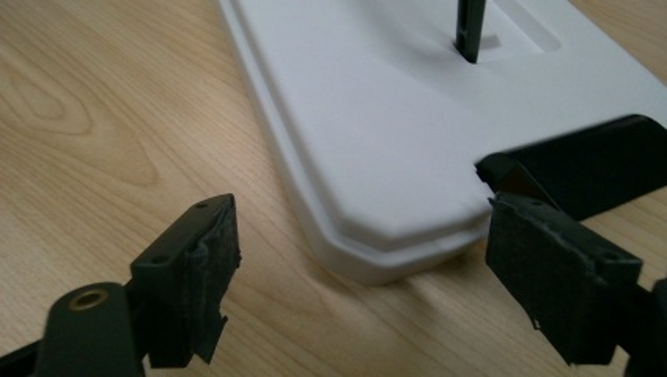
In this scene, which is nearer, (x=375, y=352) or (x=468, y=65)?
(x=375, y=352)

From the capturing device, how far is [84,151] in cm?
13.0

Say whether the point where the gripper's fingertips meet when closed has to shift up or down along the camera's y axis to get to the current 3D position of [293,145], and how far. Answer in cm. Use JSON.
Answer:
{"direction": "up", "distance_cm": 2.2}

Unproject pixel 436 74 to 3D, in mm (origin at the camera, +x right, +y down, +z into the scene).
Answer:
(42, -47, 140)

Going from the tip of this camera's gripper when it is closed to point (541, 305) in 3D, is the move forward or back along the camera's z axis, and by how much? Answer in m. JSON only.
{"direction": "back", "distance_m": 0.040}

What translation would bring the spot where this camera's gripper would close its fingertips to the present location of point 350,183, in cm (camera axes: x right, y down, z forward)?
(-0.3, -0.8, -0.5)

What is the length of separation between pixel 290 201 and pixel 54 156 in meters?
0.090

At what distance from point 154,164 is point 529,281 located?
0.130 meters

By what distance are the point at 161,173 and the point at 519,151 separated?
0.129 metres

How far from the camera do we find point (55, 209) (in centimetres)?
11.8

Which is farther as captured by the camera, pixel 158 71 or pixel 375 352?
pixel 158 71

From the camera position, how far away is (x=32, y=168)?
0.124 meters

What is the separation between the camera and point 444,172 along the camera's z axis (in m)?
0.115

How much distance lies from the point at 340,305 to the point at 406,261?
0.091 feet

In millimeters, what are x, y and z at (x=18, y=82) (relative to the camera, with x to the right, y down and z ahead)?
(-131, -44, 142)

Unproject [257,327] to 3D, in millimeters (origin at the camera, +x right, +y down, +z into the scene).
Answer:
(-24, 45, 110)

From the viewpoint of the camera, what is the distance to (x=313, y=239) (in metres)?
0.116

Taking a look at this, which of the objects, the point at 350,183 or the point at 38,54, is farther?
the point at 38,54

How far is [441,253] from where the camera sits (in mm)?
115

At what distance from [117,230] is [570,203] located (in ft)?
0.478

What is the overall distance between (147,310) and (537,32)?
207 millimetres

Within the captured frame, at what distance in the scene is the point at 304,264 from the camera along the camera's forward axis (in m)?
0.122

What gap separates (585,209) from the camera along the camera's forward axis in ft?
0.331

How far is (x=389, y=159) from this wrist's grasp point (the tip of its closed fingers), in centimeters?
1.9

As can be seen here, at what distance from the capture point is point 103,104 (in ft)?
0.466
